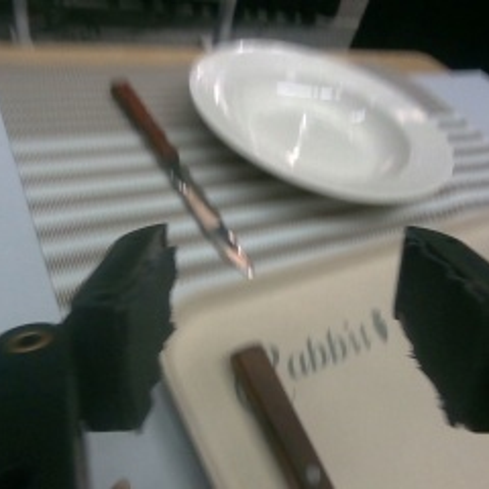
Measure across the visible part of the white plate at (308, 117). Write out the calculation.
Actual size ≈ 20.4 cm
Edges: (192, 73), (448, 173)
Apparent size = sqrt((448 - 192)^2 + (173 - 73)^2) = 275 px
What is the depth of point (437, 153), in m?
0.347
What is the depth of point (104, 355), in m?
0.072
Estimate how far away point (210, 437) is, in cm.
18.3
